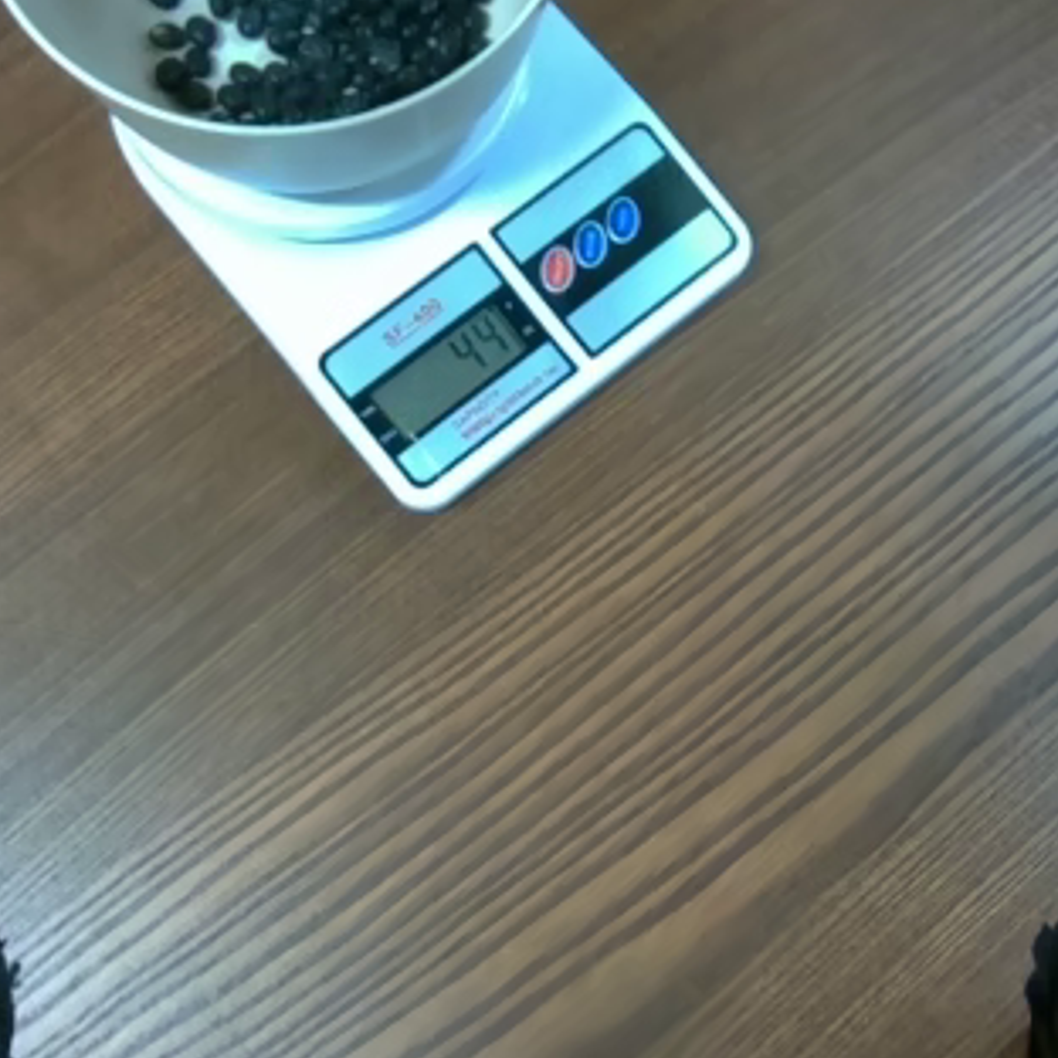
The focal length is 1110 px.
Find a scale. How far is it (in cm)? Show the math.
Position in the image: (456, 296)
Edge pixels: (264, 331), (602, 58)
Apparent size = sqrt((602 - 264)^2 + (331 - 58)^2) = 434 px
Actual size ≈ 15.0 cm
Distance = focal length * actual size / apparent size = 1110 * 15.0 / 434 = 38.4 cm
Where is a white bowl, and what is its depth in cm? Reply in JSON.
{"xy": [103, 25], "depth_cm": 33.8}
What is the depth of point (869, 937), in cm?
35.5
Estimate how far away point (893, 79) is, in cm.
40.6
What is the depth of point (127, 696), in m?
0.360
